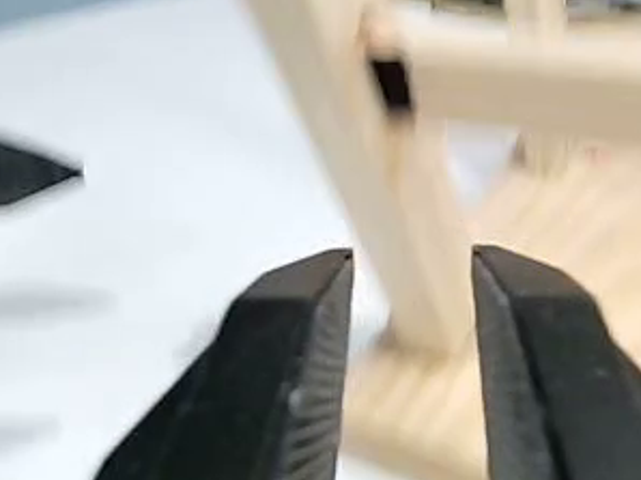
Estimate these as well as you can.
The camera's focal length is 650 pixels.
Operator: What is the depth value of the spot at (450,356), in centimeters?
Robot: 21.0 cm.
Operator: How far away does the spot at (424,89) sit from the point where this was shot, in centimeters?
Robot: 14.4 cm.
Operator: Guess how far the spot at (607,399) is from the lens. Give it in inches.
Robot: 2.4 in.
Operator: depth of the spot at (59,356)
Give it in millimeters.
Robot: 272 mm.
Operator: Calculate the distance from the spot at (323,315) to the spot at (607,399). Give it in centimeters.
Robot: 3.4 cm.
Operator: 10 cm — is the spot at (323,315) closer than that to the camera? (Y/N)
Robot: Y.
